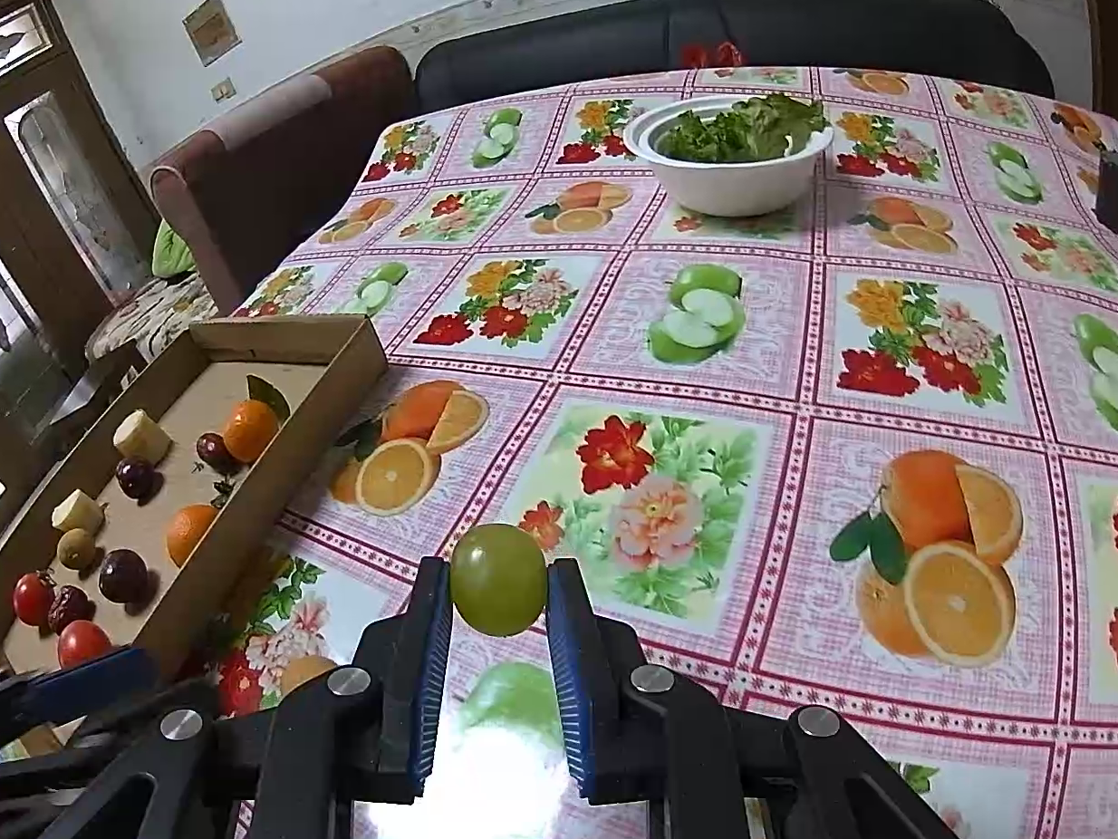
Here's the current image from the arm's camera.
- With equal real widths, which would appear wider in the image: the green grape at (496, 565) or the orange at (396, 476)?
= the green grape
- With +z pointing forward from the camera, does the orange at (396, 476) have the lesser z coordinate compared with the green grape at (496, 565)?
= no
